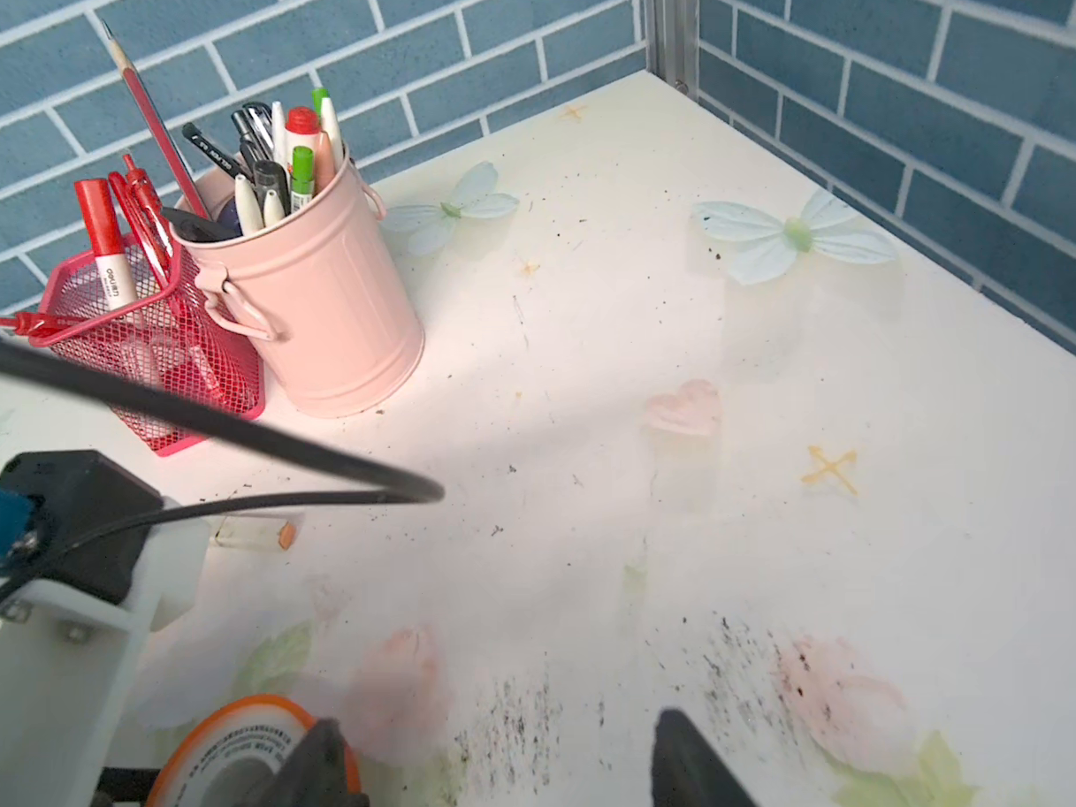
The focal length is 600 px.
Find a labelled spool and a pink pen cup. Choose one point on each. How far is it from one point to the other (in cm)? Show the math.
Labelled spool: at (218, 772), depth ≈ 20.0 cm
Pink pen cup: at (301, 286), depth ≈ 29.1 cm
Difference in the image plane ≈ 16.7 cm
Depth difference = 29.1 - 20.0 = 9.1 cm
Total distance = √(difference in the image plane² + depth difference²) = √(16.7² + 9.1²) = 19.0 cm
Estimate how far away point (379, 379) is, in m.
0.345
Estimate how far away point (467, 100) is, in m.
0.535
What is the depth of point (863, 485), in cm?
25.2
